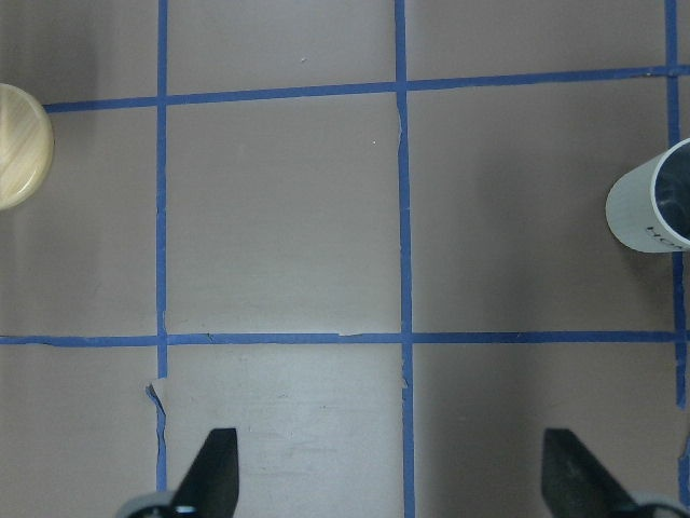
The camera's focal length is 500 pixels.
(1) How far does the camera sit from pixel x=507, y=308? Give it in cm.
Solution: That's 46.1 cm.
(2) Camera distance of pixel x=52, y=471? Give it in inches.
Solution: It's roughly 19.9 in from the lens.
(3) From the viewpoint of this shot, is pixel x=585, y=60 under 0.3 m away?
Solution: no
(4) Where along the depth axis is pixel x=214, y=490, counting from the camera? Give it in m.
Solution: Roughly 0.121 m.
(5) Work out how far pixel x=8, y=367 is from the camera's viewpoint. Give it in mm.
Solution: I'd say 514 mm.
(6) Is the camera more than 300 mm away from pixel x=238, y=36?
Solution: yes
